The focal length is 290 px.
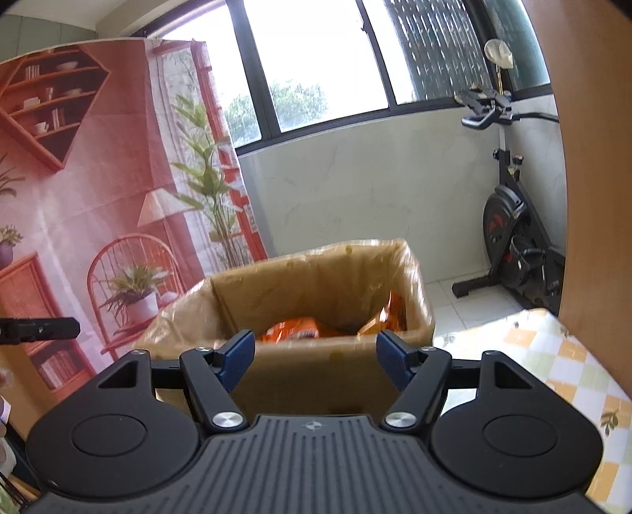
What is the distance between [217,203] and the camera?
1329mm

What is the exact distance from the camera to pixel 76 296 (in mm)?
800

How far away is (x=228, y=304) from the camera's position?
44.2 centimetres

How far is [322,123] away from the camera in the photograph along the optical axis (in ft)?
5.325

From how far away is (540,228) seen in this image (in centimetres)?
92.5

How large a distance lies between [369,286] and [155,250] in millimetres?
996

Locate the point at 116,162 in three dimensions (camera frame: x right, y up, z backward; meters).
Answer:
(-0.775, 0.386, -0.925)

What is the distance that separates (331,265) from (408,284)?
147mm

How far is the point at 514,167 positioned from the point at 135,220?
1.593 m

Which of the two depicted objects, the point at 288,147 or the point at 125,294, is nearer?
the point at 125,294

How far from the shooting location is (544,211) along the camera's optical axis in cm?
117.4

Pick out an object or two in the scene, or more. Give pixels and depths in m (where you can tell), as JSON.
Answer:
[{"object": "yellow checked cloth", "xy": [573, 376]}, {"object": "red printed backdrop", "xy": [79, 198], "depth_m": 0.809}, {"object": "wooden panel", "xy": [593, 158]}, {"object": "exercise bike", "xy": [514, 253], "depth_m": 0.839}]

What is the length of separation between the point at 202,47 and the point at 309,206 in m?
1.120

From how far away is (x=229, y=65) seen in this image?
5.128 ft

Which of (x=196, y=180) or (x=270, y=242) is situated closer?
(x=196, y=180)

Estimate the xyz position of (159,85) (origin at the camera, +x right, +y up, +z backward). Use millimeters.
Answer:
(-704, 798, -1037)

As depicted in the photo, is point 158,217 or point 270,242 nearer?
point 158,217

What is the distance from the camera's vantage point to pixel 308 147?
5.139ft
